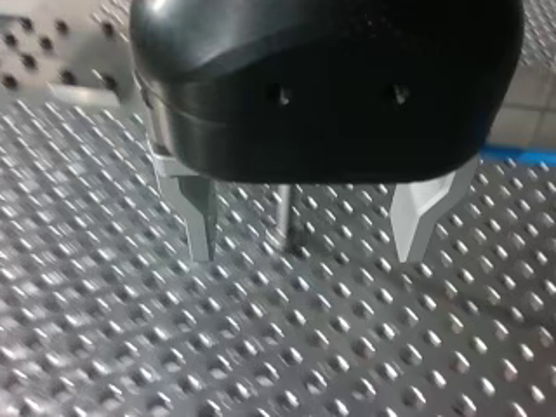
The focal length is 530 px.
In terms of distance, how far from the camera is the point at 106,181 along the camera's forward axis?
304 millimetres

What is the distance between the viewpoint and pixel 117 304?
24.2 centimetres

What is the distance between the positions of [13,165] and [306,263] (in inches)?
7.25

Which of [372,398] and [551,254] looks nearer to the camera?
[372,398]

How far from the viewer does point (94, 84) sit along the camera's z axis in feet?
1.213

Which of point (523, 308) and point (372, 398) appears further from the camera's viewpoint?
point (523, 308)

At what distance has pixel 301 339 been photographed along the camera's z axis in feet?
0.765

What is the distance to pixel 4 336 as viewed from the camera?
0.745ft

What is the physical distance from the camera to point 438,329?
24.1cm

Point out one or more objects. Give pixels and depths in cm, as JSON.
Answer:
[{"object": "post", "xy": [284, 212], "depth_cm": 26.1}]

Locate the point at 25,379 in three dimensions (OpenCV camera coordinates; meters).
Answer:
(-0.104, 0.070, 0.213)

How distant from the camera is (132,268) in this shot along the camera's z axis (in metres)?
0.258

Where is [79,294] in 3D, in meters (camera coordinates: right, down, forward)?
(-0.093, 0.040, 0.245)

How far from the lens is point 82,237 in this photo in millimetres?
272

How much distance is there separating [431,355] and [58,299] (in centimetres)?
17.1

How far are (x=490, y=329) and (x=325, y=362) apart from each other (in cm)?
7.9

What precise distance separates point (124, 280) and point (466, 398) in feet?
0.531

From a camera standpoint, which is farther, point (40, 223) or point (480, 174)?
point (480, 174)
